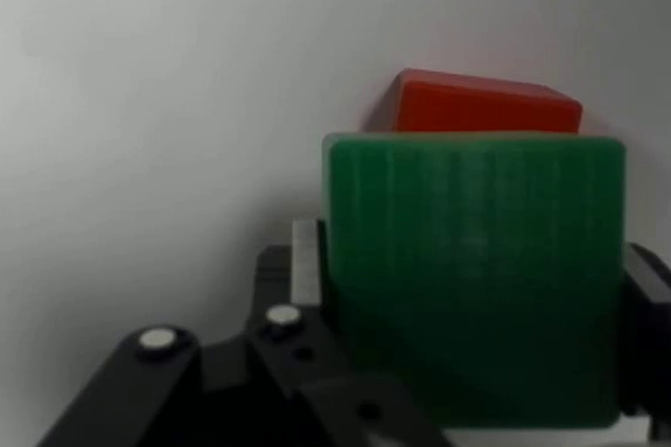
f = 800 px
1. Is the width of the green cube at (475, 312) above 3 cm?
Yes.
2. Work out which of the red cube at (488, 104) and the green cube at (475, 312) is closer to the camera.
green cube
